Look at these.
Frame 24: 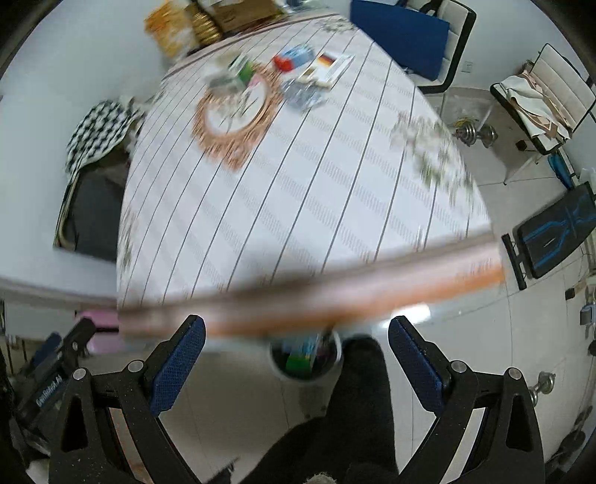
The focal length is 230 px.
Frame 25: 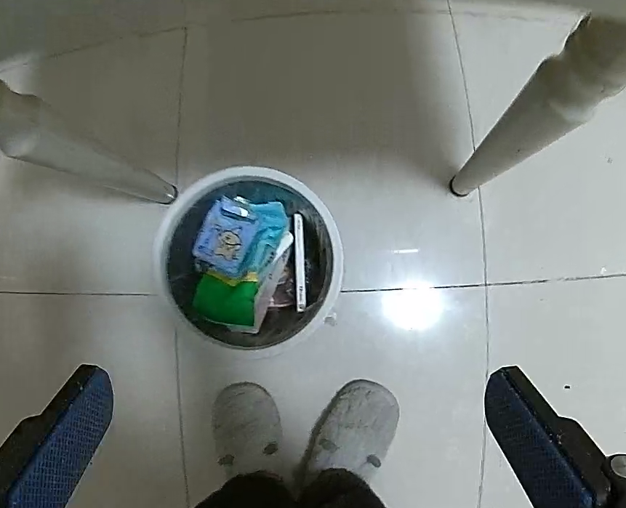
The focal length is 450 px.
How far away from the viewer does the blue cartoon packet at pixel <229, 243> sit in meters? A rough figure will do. 0.58 meters
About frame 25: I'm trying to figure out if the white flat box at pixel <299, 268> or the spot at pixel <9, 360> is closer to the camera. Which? The white flat box at pixel <299, 268>
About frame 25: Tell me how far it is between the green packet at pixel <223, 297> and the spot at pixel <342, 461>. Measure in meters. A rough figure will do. 0.35 meters
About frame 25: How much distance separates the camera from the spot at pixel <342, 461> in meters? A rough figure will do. 0.68 meters
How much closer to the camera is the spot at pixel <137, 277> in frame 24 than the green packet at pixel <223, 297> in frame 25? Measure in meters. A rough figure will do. 0.21 meters
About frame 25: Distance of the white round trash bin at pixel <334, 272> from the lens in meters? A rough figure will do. 0.53 meters
